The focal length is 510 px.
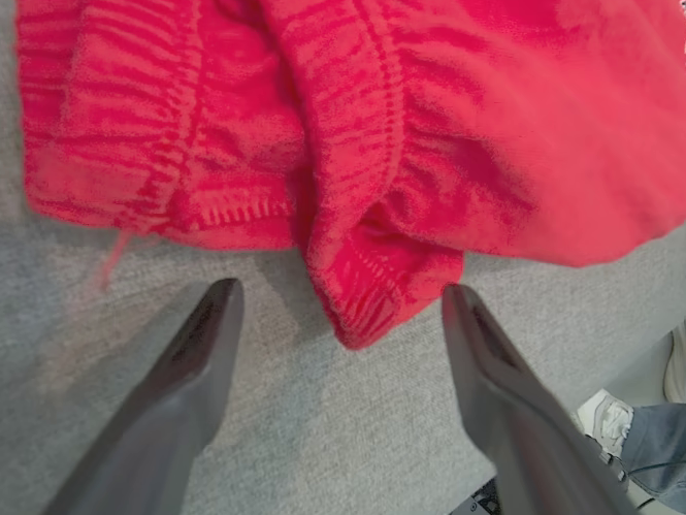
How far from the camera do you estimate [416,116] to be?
91 mm

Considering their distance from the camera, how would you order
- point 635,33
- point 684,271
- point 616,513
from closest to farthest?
point 616,513, point 635,33, point 684,271

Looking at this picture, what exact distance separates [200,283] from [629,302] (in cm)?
20.9

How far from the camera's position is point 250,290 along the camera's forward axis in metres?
0.117

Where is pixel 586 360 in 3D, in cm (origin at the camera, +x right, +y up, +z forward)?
(10.7, -4.6, 22.5)

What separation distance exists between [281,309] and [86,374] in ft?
0.149

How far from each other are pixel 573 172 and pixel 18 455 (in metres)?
0.129

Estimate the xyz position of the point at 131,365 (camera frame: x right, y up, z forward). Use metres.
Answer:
(-0.045, -0.023, 0.103)

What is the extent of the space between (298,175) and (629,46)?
12.1 centimetres

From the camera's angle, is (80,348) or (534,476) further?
(80,348)

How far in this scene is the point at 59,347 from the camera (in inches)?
3.71

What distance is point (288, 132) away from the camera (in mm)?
85

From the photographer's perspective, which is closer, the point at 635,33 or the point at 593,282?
the point at 635,33

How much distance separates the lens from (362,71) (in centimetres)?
8.3

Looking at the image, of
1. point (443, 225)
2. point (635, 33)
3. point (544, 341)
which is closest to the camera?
point (443, 225)

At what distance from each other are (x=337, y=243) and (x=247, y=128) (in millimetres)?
29

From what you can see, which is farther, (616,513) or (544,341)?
(544,341)

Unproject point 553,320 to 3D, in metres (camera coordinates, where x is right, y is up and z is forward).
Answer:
(0.080, -0.024, 0.197)

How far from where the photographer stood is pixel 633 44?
0.513 ft

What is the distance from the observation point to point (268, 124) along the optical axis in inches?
3.32

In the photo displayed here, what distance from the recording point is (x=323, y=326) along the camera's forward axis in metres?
0.131

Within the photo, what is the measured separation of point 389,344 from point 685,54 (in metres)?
0.163

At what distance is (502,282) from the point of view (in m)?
0.172
